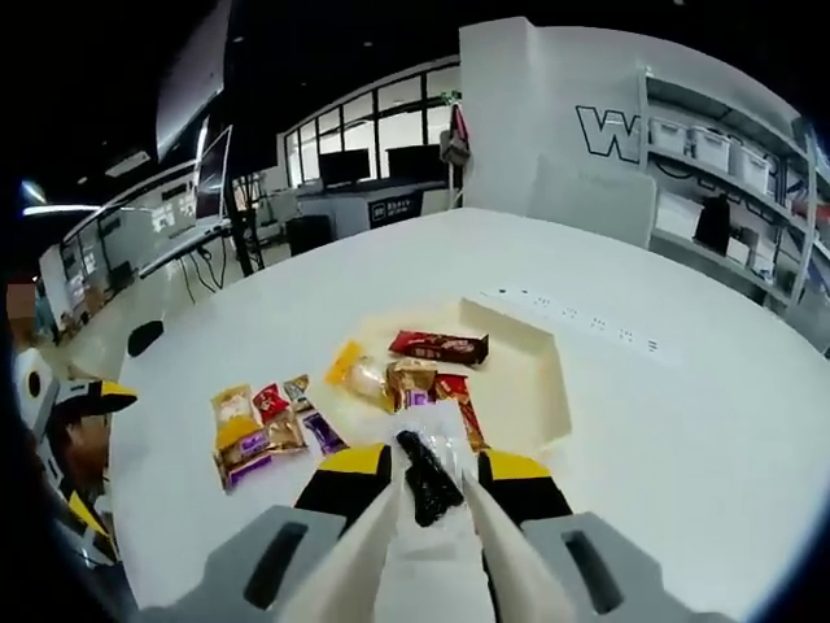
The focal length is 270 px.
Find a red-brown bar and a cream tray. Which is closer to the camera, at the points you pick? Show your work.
Red-brown bar: pixel (441, 347), depth ≈ 25.6 cm
Cream tray: pixel (551, 383), depth ≈ 20.9 cm
Depths: 20.9 < 25.6
Closer to the camera: cream tray
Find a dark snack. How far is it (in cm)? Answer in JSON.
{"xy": [426, 478], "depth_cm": 10.4}
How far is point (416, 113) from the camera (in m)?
2.895
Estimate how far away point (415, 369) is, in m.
0.221
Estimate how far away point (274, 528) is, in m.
0.045
